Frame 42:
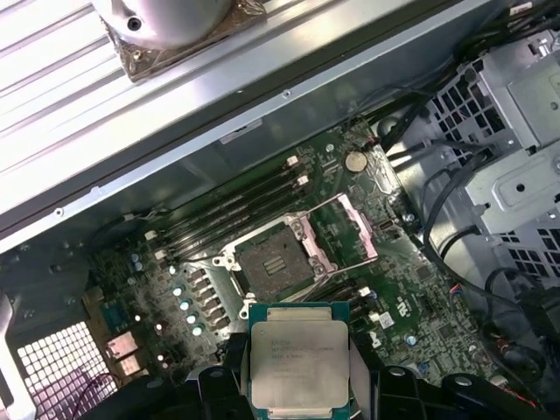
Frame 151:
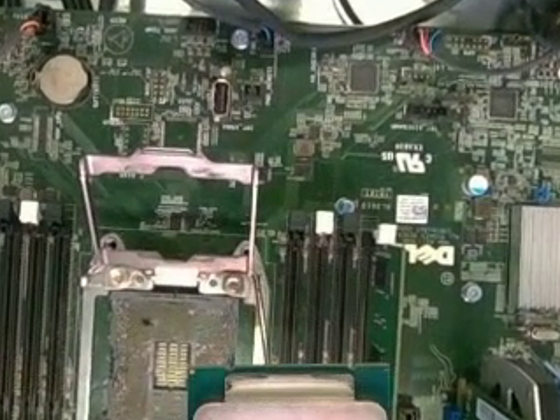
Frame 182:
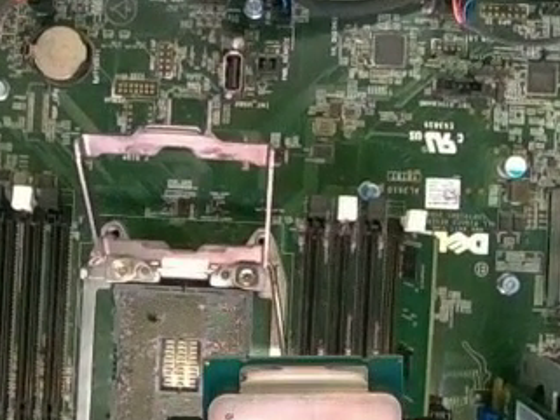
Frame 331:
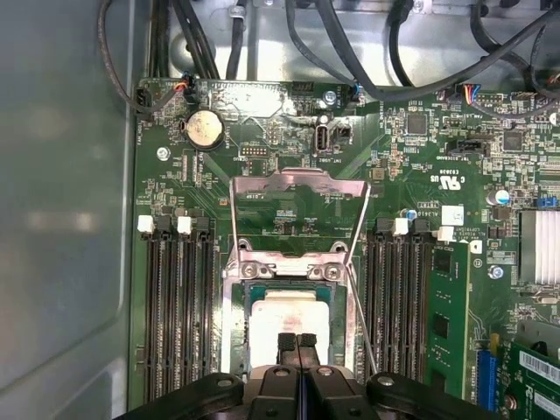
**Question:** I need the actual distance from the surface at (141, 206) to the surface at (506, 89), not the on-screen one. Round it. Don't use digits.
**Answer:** Nine inches.

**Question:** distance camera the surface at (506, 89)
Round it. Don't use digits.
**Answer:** Eight inches.

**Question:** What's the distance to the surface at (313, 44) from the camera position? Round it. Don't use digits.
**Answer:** Eight inches.

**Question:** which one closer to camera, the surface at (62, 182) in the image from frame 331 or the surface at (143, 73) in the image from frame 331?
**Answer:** The surface at (62, 182) in the image from frame 331.

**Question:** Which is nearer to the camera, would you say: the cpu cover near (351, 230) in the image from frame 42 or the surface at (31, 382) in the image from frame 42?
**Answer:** The surface at (31, 382) in the image from frame 42.

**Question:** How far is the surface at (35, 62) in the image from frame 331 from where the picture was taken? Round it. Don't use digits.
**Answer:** Four inches.

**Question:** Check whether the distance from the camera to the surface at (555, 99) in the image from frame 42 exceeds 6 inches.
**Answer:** Yes.

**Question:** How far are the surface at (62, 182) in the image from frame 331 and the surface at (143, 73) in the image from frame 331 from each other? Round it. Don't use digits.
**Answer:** Four inches.

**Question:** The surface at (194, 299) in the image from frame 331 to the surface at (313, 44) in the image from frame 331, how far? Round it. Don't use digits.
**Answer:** Seven inches.

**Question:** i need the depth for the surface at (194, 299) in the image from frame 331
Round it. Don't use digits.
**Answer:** Eight inches.

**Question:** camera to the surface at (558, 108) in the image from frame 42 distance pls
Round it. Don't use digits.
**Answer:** Ten inches.

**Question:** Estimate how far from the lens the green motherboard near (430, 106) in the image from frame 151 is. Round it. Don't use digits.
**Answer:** Eleven inches.

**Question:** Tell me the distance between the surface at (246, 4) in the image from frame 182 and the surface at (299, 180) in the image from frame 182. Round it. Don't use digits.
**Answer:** Three inches.

